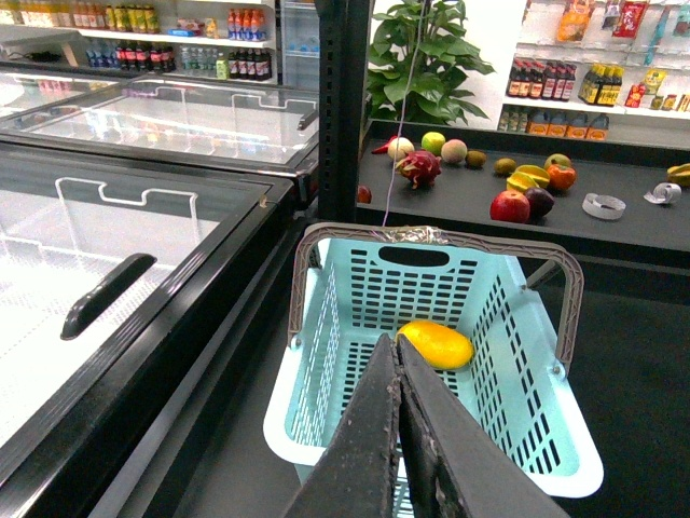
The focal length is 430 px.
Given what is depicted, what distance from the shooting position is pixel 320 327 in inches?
22.04

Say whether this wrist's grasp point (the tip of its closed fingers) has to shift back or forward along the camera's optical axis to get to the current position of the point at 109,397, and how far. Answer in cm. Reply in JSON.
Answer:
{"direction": "forward", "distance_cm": 33.2}

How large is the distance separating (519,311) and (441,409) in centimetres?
51.5

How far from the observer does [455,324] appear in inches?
28.87

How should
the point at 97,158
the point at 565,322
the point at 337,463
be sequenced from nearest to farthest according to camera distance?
the point at 337,463 → the point at 565,322 → the point at 97,158

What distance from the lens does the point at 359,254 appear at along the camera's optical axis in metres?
0.683

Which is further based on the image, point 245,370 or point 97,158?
point 97,158

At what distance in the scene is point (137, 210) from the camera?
3.137ft

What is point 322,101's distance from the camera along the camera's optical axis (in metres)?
0.828

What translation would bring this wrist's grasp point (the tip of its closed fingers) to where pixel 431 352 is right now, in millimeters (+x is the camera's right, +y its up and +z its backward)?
(127, -120, -579)

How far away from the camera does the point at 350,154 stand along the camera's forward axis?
34.96 inches

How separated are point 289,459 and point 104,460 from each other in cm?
20.5

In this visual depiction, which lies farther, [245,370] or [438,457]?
[245,370]

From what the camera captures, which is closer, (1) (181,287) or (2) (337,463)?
(2) (337,463)

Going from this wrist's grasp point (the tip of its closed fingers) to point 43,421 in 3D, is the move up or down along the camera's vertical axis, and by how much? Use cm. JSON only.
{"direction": "down", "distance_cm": 13.1}

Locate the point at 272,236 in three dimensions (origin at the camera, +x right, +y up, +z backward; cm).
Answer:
(-14.1, 5.3, -83.6)

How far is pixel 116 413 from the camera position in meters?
0.434

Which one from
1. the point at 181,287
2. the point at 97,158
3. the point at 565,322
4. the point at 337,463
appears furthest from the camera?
the point at 97,158

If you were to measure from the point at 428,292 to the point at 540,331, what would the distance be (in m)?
0.244

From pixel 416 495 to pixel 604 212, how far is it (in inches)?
52.75

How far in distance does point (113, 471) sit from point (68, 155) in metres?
0.839

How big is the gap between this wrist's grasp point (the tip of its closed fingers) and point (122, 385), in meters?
0.435

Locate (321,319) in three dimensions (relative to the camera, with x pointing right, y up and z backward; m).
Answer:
(-0.030, -0.073, -0.568)

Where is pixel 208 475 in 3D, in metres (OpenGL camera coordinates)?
(-0.165, -0.255, -0.517)

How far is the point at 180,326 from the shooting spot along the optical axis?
0.542 meters

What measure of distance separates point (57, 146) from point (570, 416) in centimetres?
119.1

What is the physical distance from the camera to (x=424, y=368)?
8.5cm
